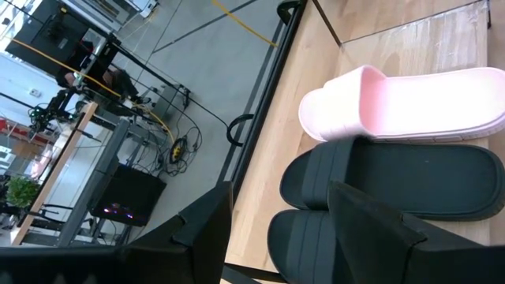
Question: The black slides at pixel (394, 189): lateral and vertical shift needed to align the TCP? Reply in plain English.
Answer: 14.0 centimeters to the right and 8.4 centimeters down.

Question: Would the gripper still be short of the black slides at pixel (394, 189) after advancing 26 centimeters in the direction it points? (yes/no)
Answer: No.

